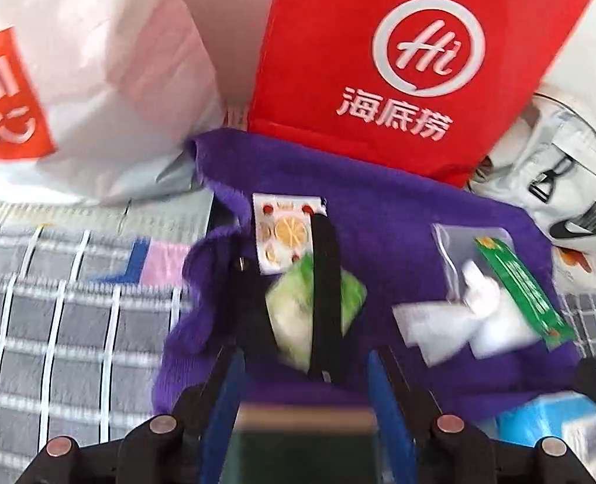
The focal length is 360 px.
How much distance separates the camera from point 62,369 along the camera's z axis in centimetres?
18.3

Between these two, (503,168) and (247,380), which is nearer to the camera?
(247,380)

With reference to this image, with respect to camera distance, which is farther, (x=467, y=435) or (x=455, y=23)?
(x=455, y=23)

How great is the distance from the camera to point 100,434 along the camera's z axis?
169mm

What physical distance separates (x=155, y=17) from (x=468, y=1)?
0.648ft

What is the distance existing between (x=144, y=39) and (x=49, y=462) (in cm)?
18.7

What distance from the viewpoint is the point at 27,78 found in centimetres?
12.7

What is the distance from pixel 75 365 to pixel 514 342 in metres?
0.32

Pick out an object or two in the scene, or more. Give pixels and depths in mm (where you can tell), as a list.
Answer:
- white plastic bag (37, 34): 111 mm
- green-striped clear sachet (523, 291)
- bedspread (20, 327): 186 mm
- purple towel (382, 233): 308 mm
- small orange-print packet (280, 233): 276 mm
- red paper bag (406, 28): 209 mm

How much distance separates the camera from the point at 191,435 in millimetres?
73

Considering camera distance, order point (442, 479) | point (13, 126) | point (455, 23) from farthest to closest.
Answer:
1. point (455, 23)
2. point (13, 126)
3. point (442, 479)

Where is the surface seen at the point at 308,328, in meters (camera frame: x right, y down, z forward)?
(0.006, 0.052, 0.214)

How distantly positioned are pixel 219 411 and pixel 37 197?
246 millimetres

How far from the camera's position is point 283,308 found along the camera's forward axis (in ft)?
0.72

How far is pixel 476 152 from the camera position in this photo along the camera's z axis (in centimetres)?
30.3

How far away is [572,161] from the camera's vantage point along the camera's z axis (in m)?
0.30

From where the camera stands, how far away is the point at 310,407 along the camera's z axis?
0.16 meters

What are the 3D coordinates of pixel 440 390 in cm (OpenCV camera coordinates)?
(10.7, 11.0, 23.9)
